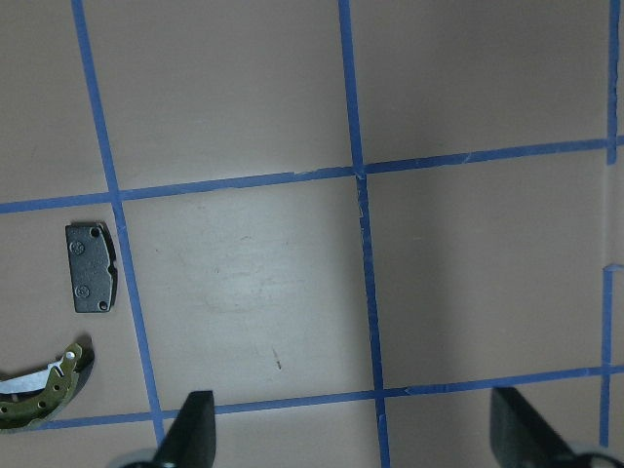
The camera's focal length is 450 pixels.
How far off is point (123, 71) from whoever took this picture, in inches?
16 in
From this vantage point, how far off is point (471, 281), in inches?
18 in
Is the separation between point (93, 246) and the camera under 7 in? Write 1 for yes and 0 for no.
0
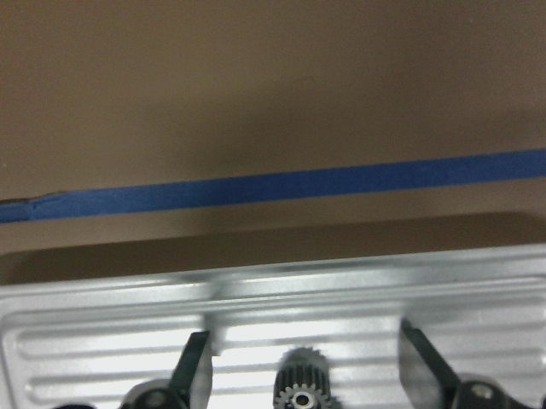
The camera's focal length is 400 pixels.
How far off is point (119, 319) from whoever took this picture, in inches?
6 in
From this vantage point, how far off is point (255, 122), in inches?
6 in
Is the separation between point (531, 233) and the camera under 10 in? Write 1 for yes and 0 for no.
1
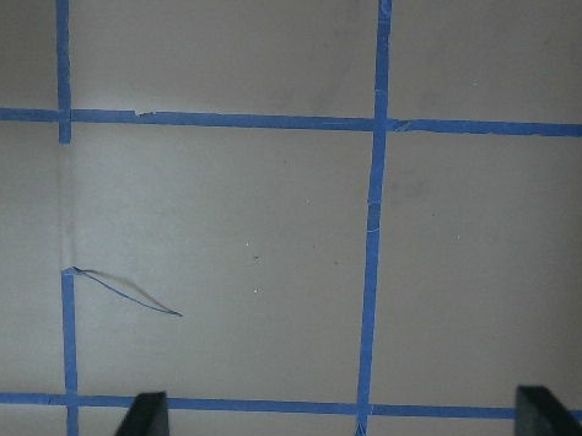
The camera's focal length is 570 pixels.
How far off is point (538, 176) from whoever took this picture, in inches?
18 in
From this vantage point, how far off is point (181, 194), in inches?
18 in
Is the separation between point (235, 253) and the camera under 7.5 in? Write 1 for yes and 0 for no.
0
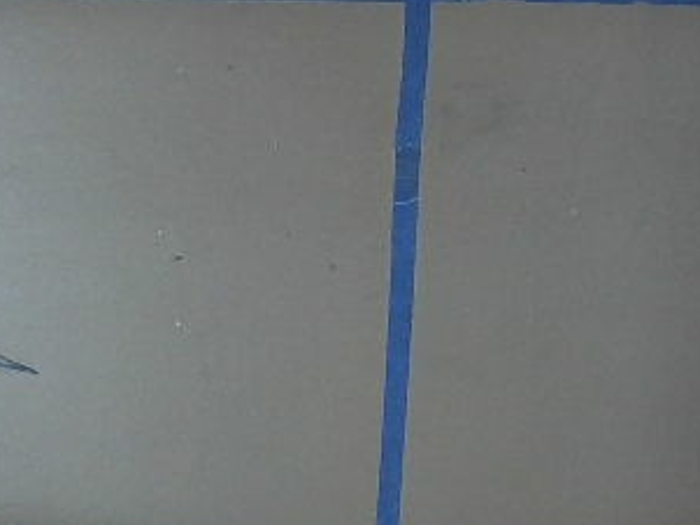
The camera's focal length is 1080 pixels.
How far off is point (624, 128) from whoever took this picture, in inches?
18 in
From this vantage point, how far off is point (161, 135), in inches?
17 in
Is the separation between point (610, 163) and the camera under 29 in? Write 1 for yes and 0 for no.
1
